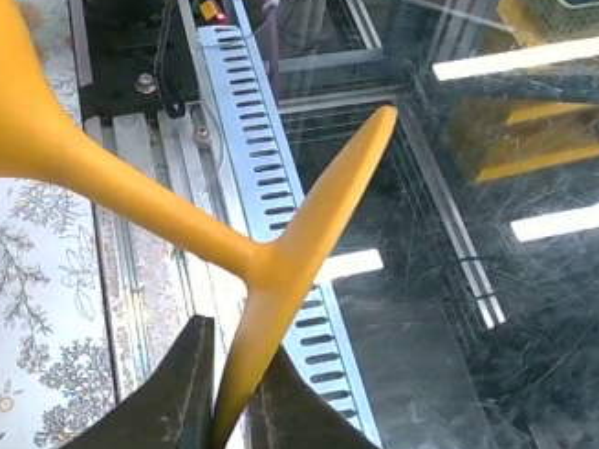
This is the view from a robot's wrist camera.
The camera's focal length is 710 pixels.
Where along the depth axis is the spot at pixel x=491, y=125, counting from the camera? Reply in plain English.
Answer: 0.50 m, roughly.
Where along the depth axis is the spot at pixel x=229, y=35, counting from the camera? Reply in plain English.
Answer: 0.53 m, roughly.
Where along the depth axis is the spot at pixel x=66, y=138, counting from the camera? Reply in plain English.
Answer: 0.13 m, roughly.
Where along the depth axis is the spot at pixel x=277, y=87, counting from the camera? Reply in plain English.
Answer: 0.50 m, roughly.
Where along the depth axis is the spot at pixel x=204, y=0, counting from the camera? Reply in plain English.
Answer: 0.55 m, roughly.
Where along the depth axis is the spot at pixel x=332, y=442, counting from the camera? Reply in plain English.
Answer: 0.08 m, roughly.
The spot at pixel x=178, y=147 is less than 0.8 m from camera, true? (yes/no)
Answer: yes
